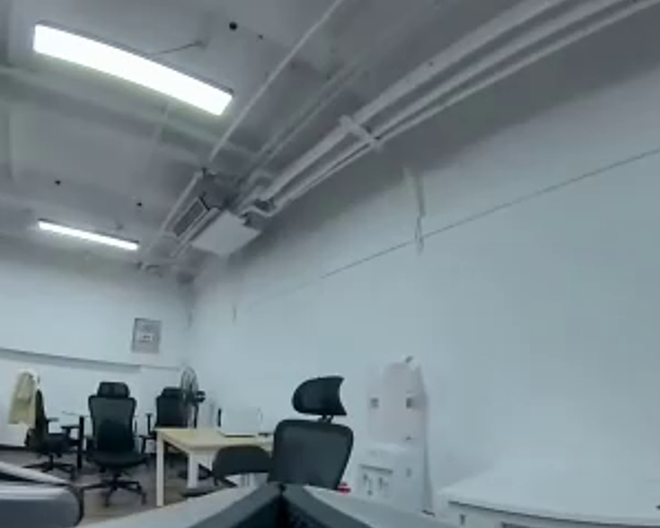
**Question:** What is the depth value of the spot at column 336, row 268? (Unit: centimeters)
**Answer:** Roughly 267cm.

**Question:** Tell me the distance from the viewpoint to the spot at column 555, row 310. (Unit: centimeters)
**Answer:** Roughly 143cm.

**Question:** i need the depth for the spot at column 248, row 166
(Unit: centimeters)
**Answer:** Roughly 307cm.

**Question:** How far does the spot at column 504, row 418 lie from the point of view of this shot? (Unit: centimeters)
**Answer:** Roughly 143cm.

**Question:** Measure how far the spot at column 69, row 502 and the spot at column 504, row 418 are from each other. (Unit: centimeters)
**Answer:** Roughly 176cm.

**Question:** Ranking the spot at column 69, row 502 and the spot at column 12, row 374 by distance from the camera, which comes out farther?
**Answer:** The spot at column 12, row 374.

